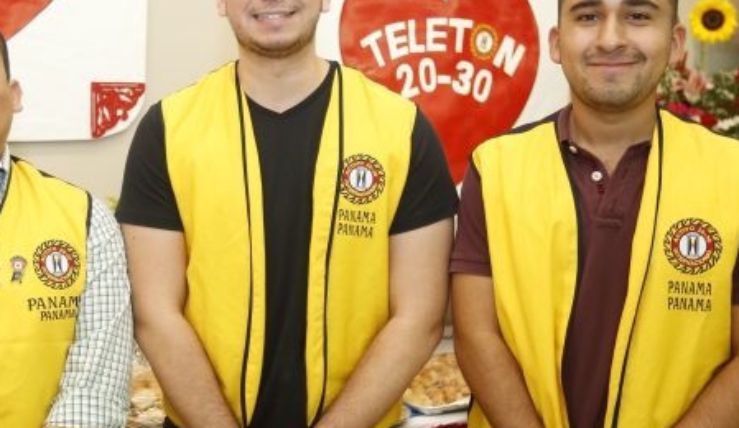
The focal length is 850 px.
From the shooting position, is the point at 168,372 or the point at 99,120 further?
the point at 99,120

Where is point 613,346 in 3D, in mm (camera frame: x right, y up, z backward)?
(430, -236, -1582)

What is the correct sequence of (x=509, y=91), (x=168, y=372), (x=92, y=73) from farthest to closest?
(x=509, y=91), (x=92, y=73), (x=168, y=372)

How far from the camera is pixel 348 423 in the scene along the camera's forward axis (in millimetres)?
1603

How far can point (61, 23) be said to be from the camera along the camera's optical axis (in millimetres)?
2553

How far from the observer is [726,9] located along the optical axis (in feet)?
11.0

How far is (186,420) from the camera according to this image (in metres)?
1.59

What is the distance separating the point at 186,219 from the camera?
5.33 ft

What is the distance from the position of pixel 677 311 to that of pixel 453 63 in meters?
1.90

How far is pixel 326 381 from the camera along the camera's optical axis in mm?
1649

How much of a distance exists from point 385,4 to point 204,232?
179 cm

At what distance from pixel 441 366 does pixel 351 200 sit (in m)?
1.33

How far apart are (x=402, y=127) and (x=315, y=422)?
1.97 ft

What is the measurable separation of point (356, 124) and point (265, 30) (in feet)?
0.83

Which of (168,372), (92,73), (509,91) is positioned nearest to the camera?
(168,372)

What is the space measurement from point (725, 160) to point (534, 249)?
0.38 m

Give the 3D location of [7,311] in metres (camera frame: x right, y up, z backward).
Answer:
(-0.62, -0.17, -1.40)

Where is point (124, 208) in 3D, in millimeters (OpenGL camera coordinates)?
(-482, 11, -1635)

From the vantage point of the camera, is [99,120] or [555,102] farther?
[555,102]

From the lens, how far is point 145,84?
9.06 feet

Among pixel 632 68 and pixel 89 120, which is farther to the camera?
pixel 89 120

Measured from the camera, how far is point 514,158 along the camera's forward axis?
5.45ft

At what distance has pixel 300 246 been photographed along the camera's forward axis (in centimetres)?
162
